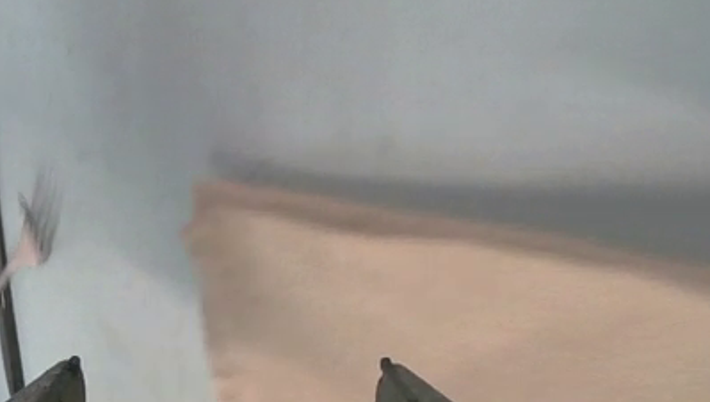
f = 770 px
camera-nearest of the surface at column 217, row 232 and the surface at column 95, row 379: The surface at column 217, row 232
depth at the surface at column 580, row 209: 194 millimeters
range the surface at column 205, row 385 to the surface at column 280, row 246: 97 millimeters
